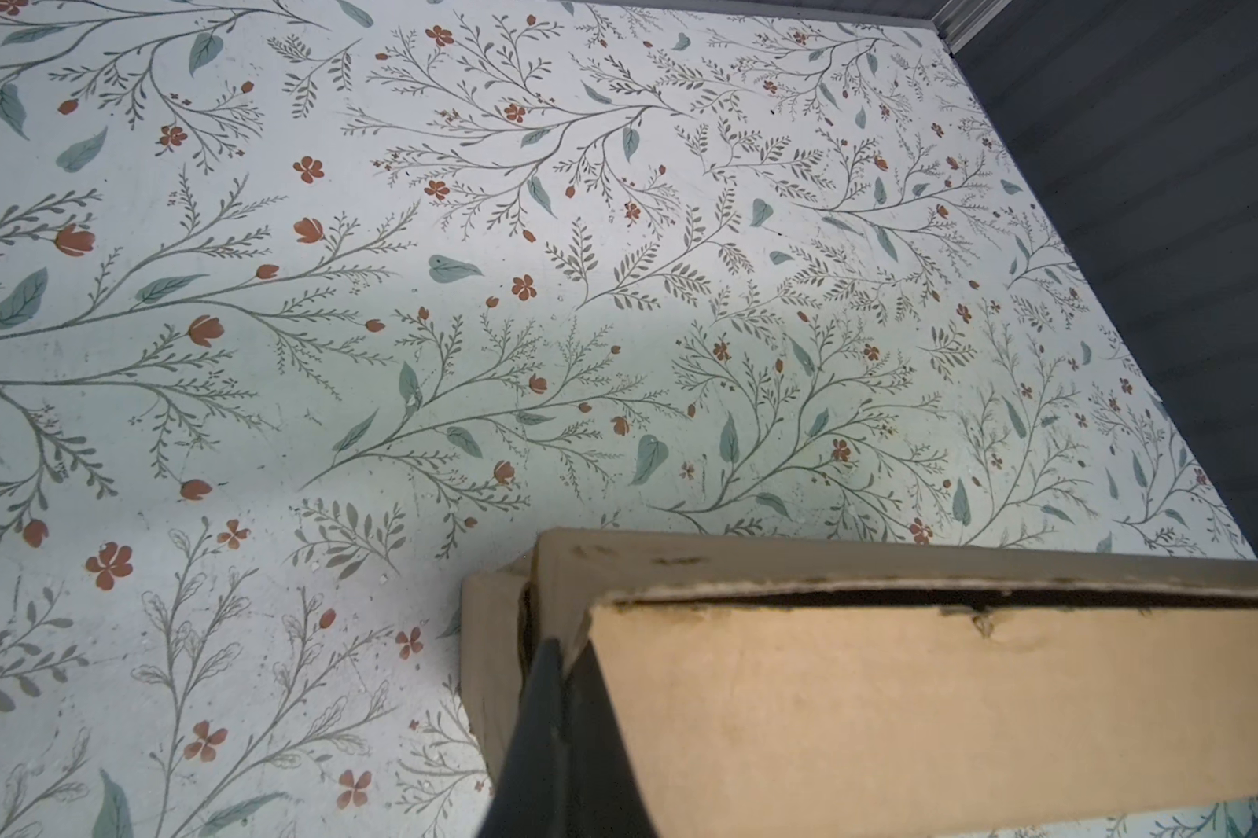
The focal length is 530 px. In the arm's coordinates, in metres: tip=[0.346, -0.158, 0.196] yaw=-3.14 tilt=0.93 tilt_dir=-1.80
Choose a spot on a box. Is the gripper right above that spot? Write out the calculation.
Box: at (952, 711)
Going straight down, the gripper lands at: (445, 645)
Error right in the image ≈ 0.113 m
Error up in the image ≈ -0.012 m
Image right, in the arm's axes = (cos(yaw), sin(yaw)) = (cos(-3.14), sin(-3.14)) = (-1.000, -0.002)
Image up, in the arm's axes = (-sin(yaw), cos(yaw)) = (0.002, -1.000)
Move = error right * image right + error up * image up = 0.113 * (-1.000, -0.002) + (-0.012) * (0.002, -1.000) = (-0.113, 0.012) m
New position = tip + move = (0.346, -0.158) + (-0.113, 0.012) = (0.233, -0.146) m
Distance to move = sqrt((-0.113)^2 + 0.012^2) = 0.114 m
Lined up (within 0.02 m)? 0.114 >= 0.02, so no
